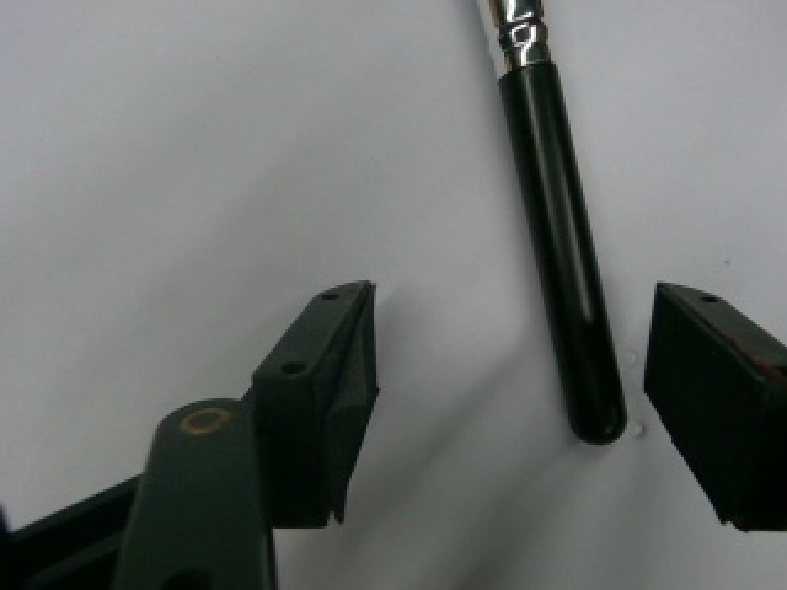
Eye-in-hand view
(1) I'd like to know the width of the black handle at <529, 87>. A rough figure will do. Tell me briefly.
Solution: Maybe 1 cm.
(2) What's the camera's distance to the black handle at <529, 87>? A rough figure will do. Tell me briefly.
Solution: About 10 cm.
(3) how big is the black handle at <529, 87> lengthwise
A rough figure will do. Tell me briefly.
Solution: I'd guess 7 cm.
